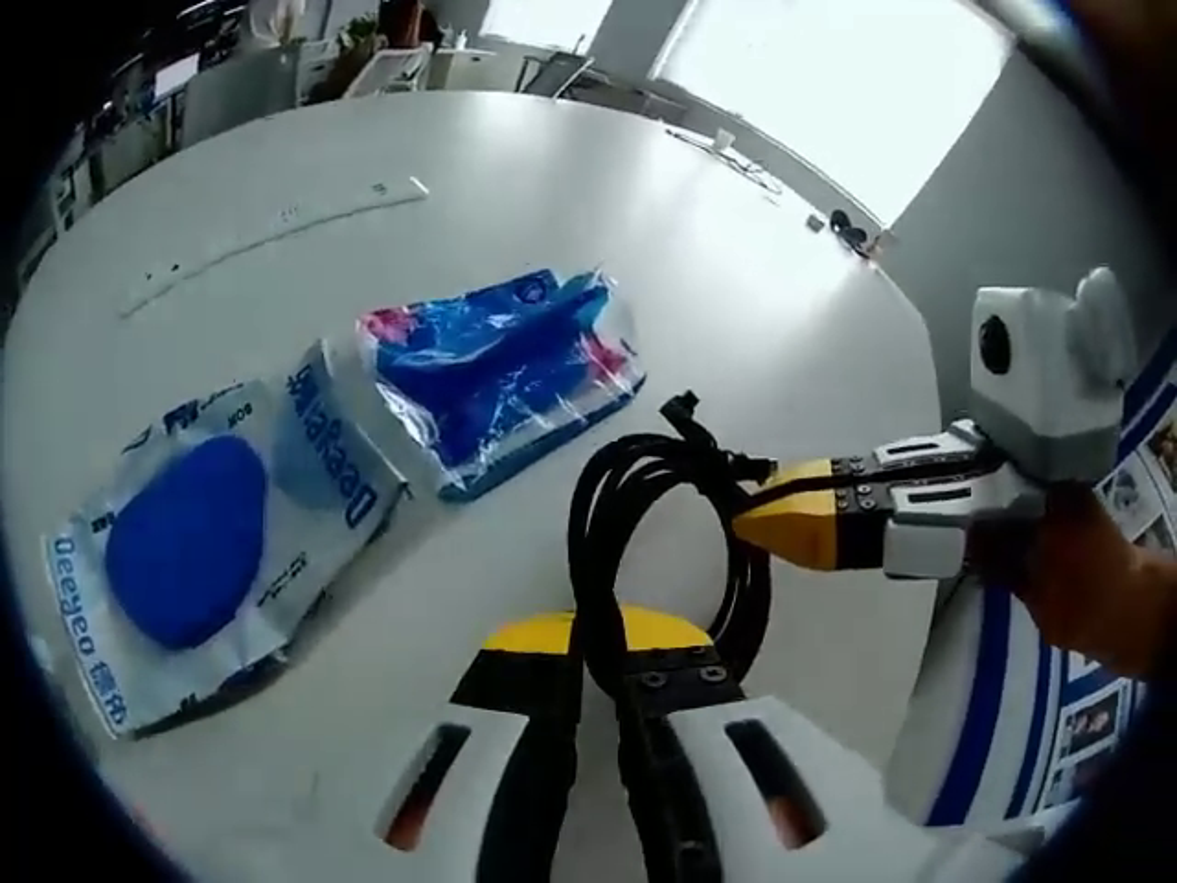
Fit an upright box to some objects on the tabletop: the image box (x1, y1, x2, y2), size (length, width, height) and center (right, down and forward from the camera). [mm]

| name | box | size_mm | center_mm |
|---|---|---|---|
| blue plastic packet | [357, 270, 644, 500] | [147, 109, 37] | [-36, -51, 185] |

